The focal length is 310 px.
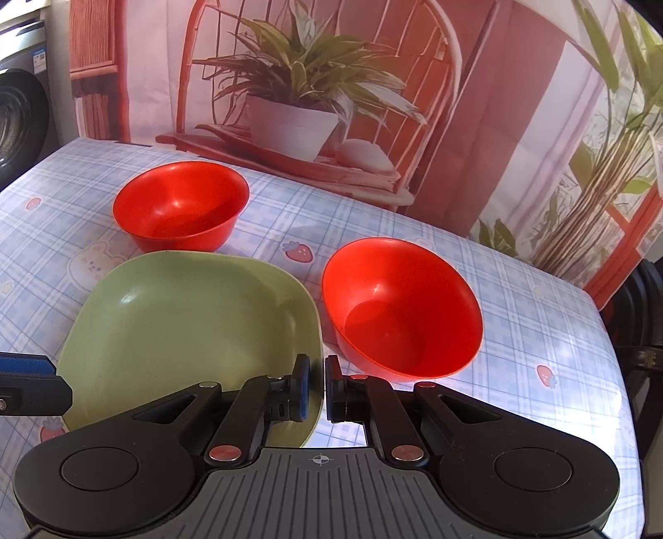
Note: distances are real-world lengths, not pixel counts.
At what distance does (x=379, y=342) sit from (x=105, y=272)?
238 millimetres

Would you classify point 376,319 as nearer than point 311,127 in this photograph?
Yes

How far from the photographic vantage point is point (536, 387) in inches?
8.89

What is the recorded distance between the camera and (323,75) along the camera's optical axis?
34.8cm

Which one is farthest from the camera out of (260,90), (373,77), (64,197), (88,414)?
(260,90)

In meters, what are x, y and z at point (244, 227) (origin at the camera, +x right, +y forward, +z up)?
(-0.071, 0.291, 0.060)

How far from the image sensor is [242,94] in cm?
38.9

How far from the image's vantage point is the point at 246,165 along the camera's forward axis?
48.1 centimetres

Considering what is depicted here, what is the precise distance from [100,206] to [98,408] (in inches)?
10.04

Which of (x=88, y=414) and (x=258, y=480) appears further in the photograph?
(x=88, y=414)

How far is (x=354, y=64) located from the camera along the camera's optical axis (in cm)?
32.8

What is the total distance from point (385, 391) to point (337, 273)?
13.0 cm

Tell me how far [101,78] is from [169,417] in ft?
2.13

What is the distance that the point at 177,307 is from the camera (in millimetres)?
184

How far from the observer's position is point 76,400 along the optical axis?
114 millimetres

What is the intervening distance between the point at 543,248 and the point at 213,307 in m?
0.55

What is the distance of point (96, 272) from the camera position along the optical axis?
0.729 ft

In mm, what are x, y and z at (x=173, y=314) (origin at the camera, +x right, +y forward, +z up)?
(-92, 181, -15)

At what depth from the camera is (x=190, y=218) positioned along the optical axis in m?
0.28

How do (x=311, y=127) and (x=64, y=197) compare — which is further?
(x=311, y=127)

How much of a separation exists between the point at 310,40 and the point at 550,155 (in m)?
0.38

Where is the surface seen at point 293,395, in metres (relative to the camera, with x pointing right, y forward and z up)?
(-0.008, 0.097, -0.034)

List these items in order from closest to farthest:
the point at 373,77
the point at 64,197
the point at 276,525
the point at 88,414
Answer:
the point at 276,525 < the point at 88,414 < the point at 64,197 < the point at 373,77
